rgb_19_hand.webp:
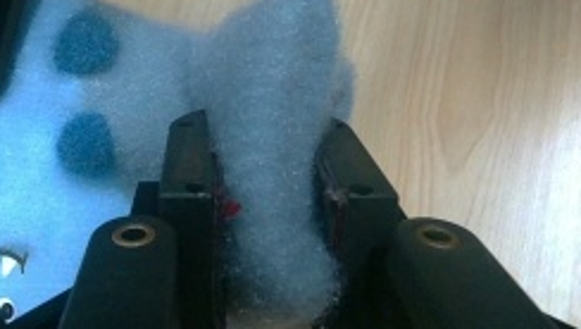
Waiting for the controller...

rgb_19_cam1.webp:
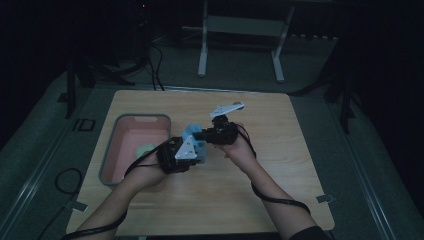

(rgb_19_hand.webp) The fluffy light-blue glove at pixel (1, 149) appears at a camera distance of 105mm.
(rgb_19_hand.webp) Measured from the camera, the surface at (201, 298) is 76mm away.
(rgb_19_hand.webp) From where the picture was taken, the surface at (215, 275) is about 78mm away.
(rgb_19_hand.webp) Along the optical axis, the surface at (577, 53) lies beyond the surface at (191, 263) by 175mm.
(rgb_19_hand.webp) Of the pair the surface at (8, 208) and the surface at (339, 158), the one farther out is the surface at (8, 208).
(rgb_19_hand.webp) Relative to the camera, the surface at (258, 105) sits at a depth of 91mm.
